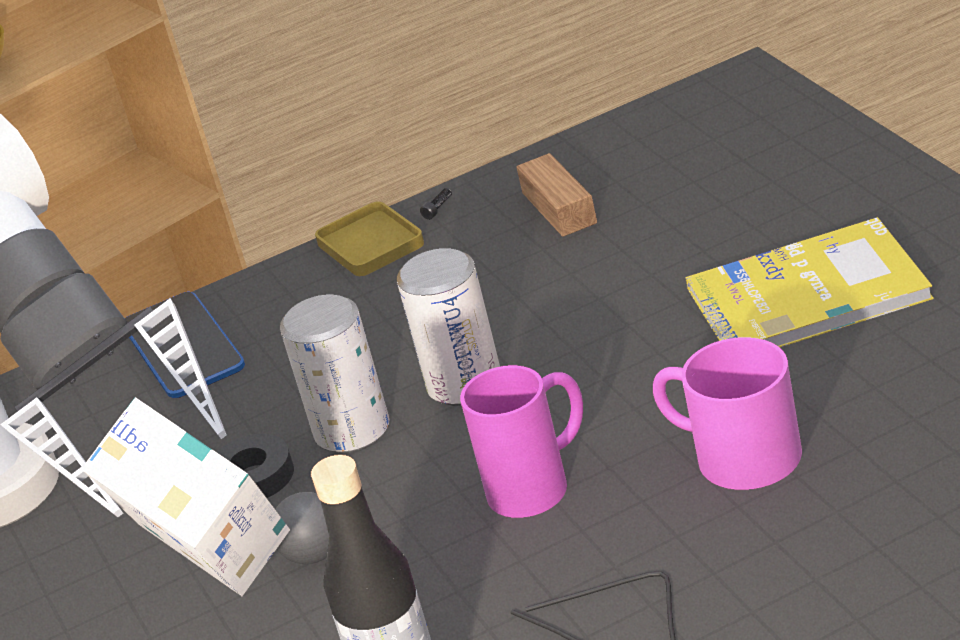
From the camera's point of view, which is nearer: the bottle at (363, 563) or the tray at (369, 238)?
The bottle
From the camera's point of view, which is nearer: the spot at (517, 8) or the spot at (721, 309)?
The spot at (721, 309)
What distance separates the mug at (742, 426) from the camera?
1.72 metres
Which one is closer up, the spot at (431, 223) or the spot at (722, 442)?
The spot at (722, 442)
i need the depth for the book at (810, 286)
1.94 metres
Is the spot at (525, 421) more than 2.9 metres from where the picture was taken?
No
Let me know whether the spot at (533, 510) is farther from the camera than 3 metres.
No
